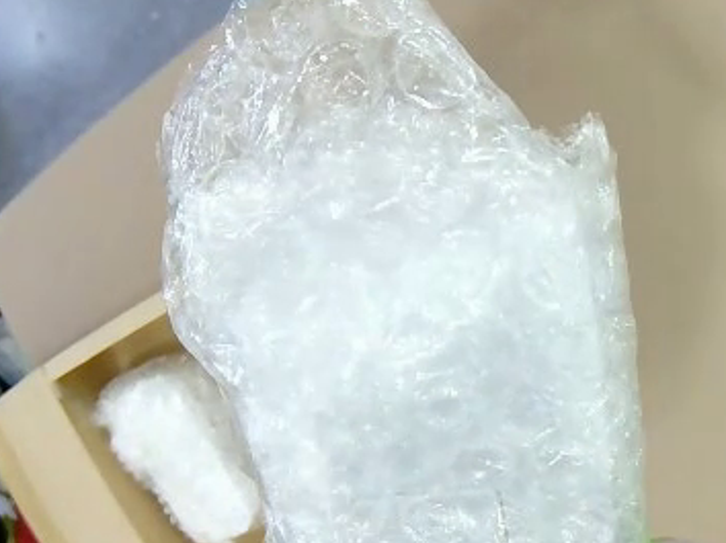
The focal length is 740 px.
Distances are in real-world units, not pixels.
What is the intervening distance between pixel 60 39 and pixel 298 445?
1.767 m

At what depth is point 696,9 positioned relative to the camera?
429mm

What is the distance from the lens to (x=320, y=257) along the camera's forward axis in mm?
92

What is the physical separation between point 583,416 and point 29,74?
1.845 m

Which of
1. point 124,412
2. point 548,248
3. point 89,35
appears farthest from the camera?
point 89,35

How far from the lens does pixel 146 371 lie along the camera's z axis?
543 mm

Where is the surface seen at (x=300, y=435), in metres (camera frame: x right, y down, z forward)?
(-0.009, 0.022, 0.098)

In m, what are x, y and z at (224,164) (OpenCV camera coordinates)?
(-0.018, -0.014, 0.096)

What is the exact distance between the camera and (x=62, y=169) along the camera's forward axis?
594 millimetres

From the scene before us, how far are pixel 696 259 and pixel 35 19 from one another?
1.660 metres

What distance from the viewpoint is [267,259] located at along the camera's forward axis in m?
0.094

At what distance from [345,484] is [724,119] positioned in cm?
43.3

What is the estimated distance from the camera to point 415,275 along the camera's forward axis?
9.0 cm

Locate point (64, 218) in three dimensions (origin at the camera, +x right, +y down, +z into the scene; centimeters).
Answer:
(-25.5, -4.6, 60.2)

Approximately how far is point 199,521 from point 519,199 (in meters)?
0.519

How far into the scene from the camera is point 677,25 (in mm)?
435

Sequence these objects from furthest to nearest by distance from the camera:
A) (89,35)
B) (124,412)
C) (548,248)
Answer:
(89,35) → (124,412) → (548,248)

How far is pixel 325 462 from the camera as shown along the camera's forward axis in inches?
3.84

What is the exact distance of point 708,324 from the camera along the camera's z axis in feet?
1.531

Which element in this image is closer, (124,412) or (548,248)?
(548,248)

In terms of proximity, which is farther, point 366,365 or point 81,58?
point 81,58

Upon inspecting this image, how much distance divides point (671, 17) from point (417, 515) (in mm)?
436

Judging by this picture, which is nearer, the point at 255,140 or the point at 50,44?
the point at 255,140
